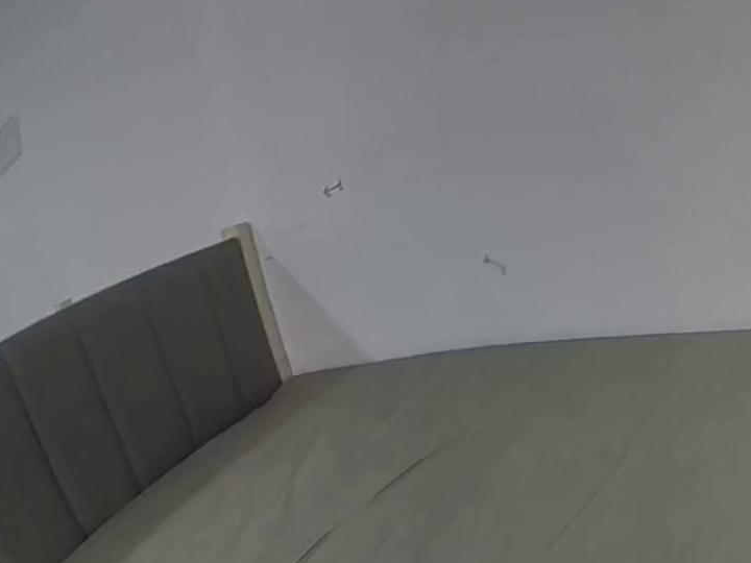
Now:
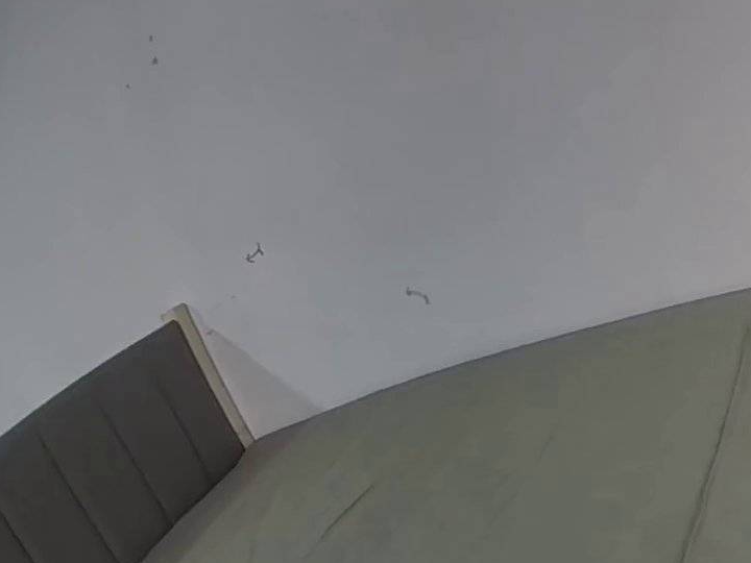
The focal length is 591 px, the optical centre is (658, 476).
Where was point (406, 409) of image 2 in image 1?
[465, 378]
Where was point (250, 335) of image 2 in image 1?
[312, 268]
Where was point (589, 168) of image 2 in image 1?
[697, 176]
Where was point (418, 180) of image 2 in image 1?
[521, 150]
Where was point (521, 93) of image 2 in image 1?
[644, 85]
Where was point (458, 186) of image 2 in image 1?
[561, 164]
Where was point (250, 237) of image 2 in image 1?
[333, 169]
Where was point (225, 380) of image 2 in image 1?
[275, 308]
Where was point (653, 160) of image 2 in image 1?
out of view
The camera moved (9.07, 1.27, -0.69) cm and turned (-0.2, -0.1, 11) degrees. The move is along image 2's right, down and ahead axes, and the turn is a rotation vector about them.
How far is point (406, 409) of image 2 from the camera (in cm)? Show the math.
Same point in image 1: (465, 378)
Lens distortion: too large to triangulate
Depth by eye ≈ 100.3 cm
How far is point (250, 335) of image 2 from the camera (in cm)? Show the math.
Same point in image 1: (312, 268)
Lens distortion: too large to triangulate
Depth by eye ≈ 111.6 cm
